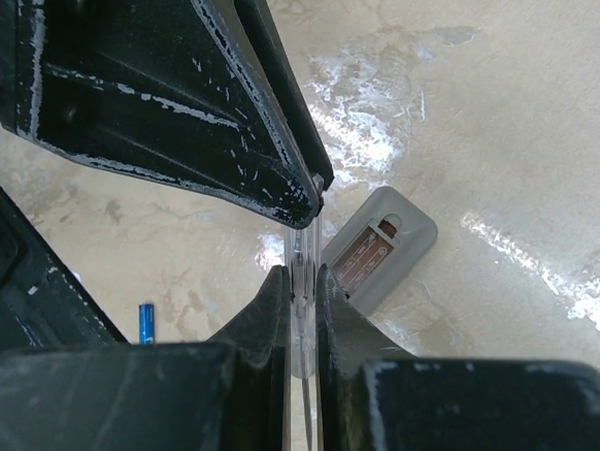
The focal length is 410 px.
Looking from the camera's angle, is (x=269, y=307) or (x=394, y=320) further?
(x=394, y=320)

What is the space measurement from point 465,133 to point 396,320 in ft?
0.416

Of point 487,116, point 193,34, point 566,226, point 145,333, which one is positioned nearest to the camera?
point 193,34

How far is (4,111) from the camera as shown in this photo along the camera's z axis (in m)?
0.101

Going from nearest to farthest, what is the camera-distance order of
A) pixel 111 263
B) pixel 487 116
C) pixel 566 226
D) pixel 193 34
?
pixel 193 34
pixel 566 226
pixel 487 116
pixel 111 263

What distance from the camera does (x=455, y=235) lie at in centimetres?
24.9

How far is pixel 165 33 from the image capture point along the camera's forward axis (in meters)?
0.096

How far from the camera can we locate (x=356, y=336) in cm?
8.2

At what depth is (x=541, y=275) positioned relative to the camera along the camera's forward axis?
228 mm

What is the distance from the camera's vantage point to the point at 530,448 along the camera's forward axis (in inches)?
1.13

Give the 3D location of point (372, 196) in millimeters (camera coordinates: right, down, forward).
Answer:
(46, -18, 256)

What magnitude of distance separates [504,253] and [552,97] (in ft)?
0.324

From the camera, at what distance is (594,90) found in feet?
0.760

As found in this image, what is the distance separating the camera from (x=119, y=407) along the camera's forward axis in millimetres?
31

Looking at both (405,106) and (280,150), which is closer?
(280,150)

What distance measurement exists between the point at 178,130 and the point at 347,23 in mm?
237

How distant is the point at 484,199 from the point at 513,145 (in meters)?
0.038

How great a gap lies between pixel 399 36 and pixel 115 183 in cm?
26.4

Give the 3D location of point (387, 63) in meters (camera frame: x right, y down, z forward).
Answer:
(0.061, -0.114, 0.283)

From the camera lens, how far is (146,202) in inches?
13.60

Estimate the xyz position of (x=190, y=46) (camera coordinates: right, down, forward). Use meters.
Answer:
(-0.026, -0.043, 0.097)

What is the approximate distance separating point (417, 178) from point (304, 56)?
13.0 cm

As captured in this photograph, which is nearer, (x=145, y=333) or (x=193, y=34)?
(x=193, y=34)
